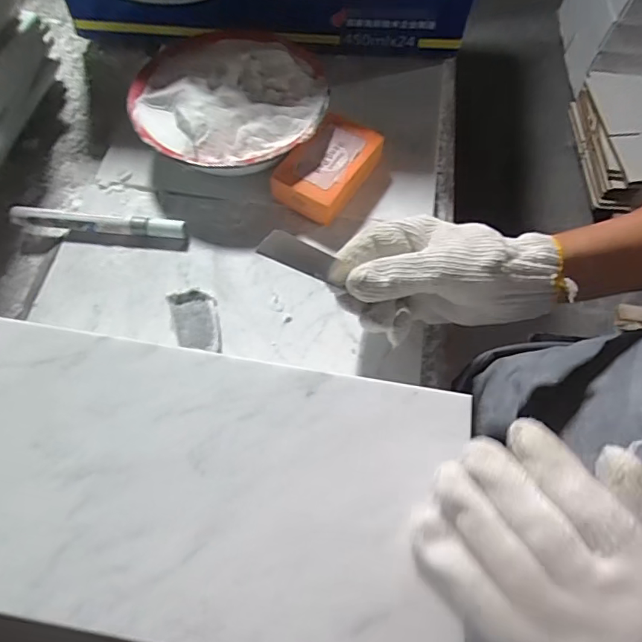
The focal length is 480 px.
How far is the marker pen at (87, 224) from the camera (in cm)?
40.1
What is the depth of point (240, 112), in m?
0.408
